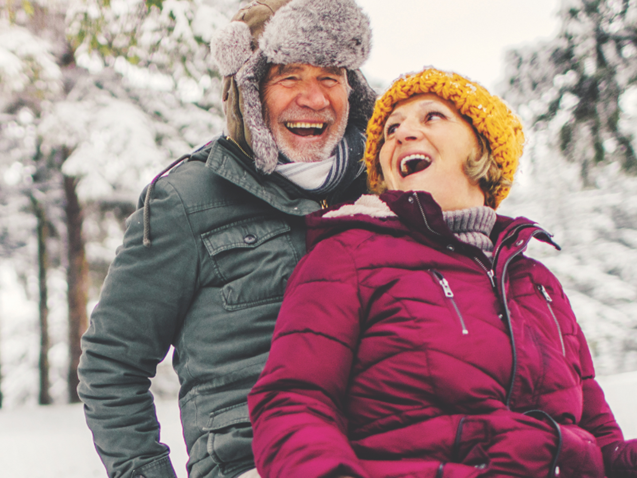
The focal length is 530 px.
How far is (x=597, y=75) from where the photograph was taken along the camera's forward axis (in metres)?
5.77

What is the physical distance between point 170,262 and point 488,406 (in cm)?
120

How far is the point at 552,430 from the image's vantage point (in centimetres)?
139

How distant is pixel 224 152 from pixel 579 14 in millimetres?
5321

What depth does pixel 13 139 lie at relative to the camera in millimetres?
8711

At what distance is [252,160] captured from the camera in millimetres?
2180

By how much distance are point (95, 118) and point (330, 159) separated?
6744 mm

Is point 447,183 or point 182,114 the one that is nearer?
point 447,183

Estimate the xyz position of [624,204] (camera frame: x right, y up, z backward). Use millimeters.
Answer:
(5948, 675, -10211)

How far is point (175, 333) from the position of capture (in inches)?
82.4

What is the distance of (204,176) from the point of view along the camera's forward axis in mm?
2129

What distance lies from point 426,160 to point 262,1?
47.6 inches

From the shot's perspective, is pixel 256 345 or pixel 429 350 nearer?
pixel 429 350

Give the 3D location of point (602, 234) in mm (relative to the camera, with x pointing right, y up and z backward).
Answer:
(5692, 93, -10516)

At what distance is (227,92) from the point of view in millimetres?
2451

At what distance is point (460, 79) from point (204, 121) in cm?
744

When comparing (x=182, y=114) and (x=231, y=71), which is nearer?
(x=231, y=71)

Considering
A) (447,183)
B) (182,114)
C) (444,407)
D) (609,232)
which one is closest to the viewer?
(444,407)

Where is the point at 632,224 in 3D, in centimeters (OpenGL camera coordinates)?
(620, 29, -1038)

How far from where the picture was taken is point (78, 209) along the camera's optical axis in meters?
9.21

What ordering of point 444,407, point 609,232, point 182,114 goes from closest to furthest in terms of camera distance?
1. point 444,407
2. point 182,114
3. point 609,232

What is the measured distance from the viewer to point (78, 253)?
9297mm

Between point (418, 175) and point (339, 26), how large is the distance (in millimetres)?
939
